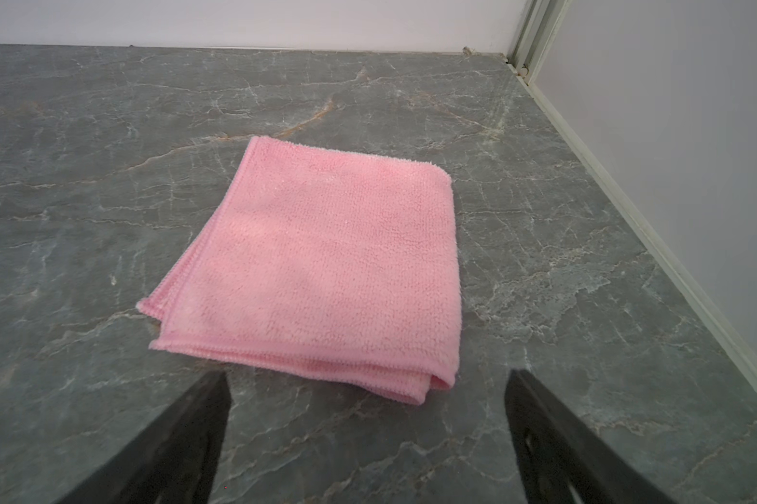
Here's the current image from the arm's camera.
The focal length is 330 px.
How wide does the folded pink cloth measure? Report lengths in centimetres. Number only.
16.4
